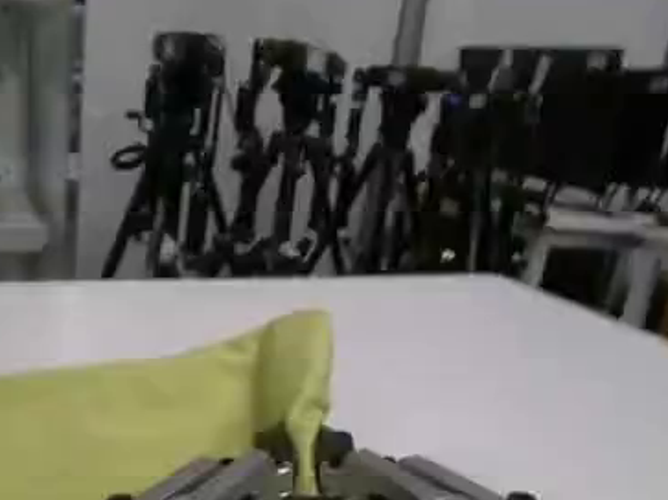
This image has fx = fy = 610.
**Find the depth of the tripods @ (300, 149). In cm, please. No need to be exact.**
About 130 cm

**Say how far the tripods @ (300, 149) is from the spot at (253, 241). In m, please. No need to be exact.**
About 0.22 m

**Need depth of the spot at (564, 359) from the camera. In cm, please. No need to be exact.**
About 52 cm

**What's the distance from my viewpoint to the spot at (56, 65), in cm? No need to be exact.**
About 87 cm

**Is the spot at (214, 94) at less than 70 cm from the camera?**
No

